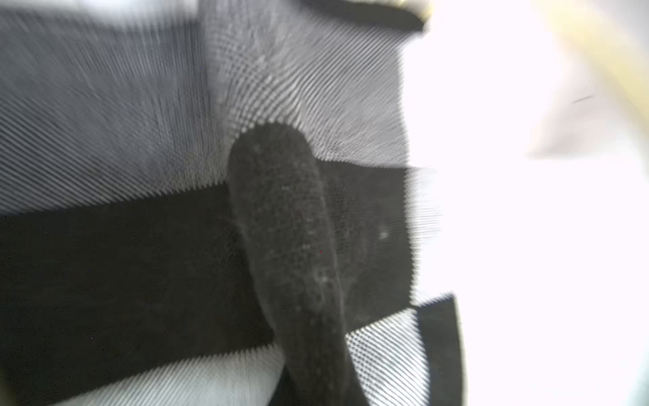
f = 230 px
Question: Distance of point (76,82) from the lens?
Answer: Point (76,82) sits about 9.3 centimeters away.

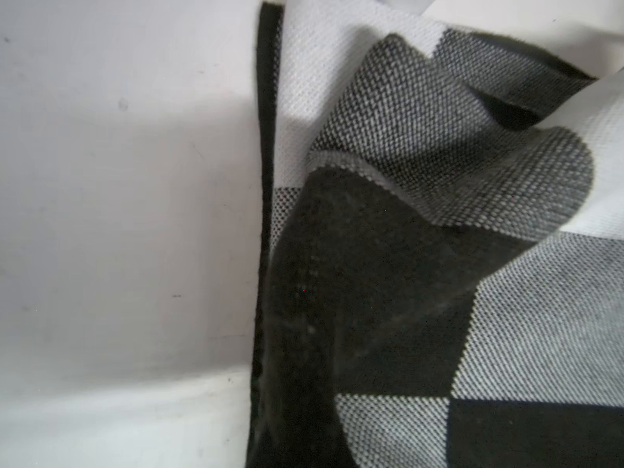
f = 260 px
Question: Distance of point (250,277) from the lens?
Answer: Point (250,277) sits about 11.5 centimeters away.

